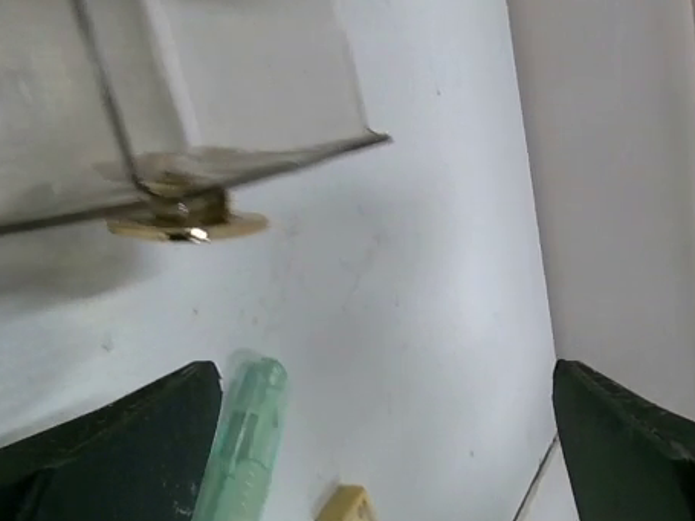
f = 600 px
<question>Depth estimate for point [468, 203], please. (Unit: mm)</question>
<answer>about 397 mm</answer>
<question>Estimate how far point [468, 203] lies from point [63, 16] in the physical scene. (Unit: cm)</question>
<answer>about 28 cm</answer>
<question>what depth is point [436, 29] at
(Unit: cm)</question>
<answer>about 38 cm</answer>
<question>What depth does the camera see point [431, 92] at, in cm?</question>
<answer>about 36 cm</answer>
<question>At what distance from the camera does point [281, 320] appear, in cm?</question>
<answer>about 23 cm</answer>
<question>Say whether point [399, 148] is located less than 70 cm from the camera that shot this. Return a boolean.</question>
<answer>true</answer>
